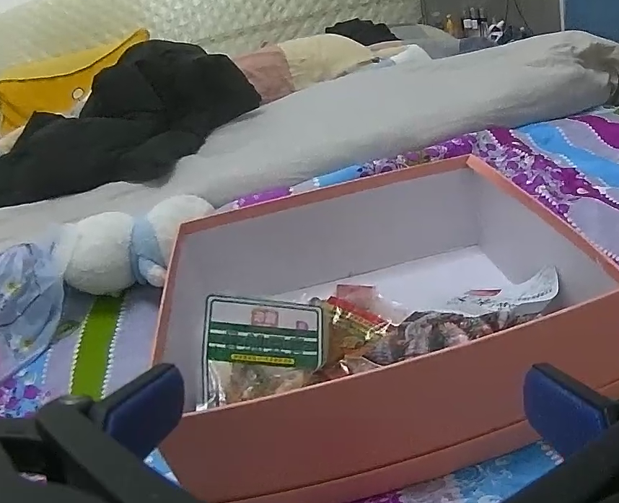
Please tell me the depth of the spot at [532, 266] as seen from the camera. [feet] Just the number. 1.6
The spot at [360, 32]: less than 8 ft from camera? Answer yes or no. Yes.
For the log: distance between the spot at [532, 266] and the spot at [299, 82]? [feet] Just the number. 3.2
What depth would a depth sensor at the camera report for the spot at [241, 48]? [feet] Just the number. 6.5
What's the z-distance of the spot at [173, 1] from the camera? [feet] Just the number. 6.1
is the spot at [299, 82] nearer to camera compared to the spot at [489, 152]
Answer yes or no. No.
